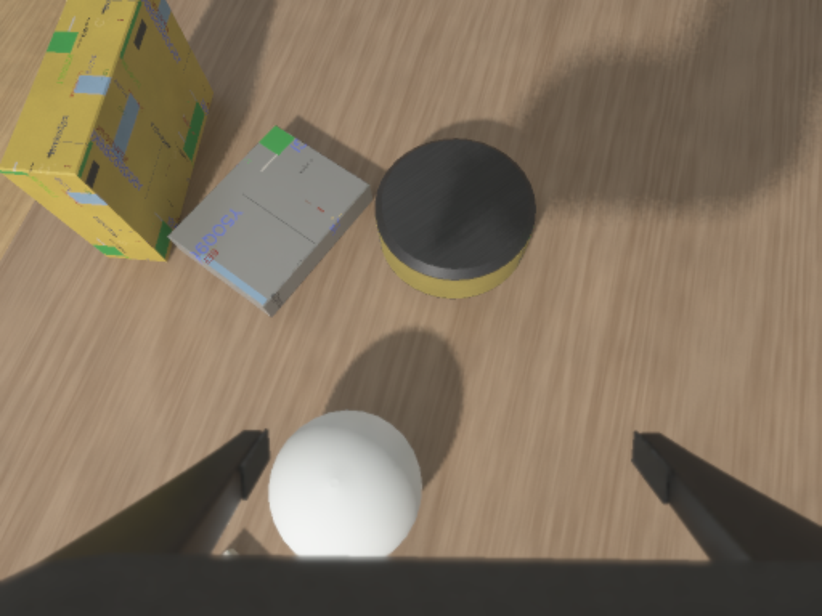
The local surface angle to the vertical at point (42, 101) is 90 deg.
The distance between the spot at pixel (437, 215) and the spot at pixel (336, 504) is 15 centimeters.
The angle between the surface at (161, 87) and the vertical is 0 deg.
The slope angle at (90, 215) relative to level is 90 deg.
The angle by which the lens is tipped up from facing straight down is 20 deg.
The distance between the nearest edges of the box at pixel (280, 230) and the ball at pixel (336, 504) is 7 centimeters.
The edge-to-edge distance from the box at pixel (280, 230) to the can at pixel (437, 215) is 1 centimeter.
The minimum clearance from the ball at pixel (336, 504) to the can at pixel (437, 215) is 8 centimeters.
